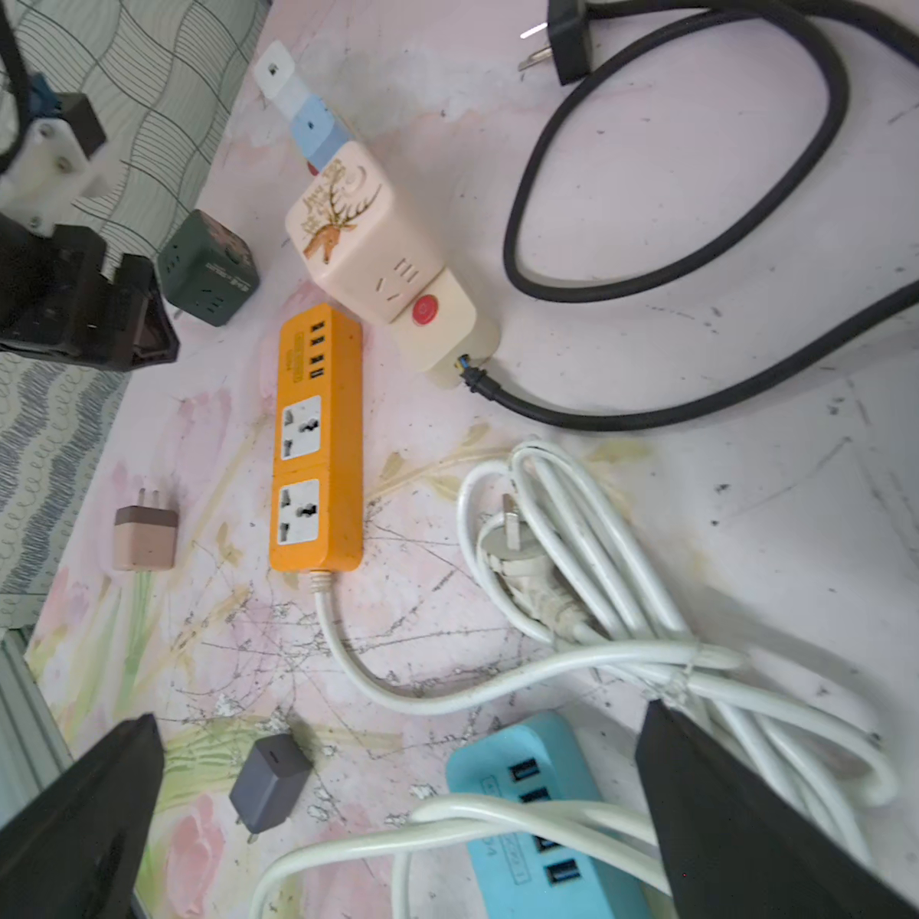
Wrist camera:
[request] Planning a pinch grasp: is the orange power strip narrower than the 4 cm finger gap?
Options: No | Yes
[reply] No
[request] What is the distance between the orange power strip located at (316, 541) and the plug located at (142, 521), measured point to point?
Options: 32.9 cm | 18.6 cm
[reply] 18.6 cm
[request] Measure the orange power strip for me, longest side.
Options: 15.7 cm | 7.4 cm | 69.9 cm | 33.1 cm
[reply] 15.7 cm
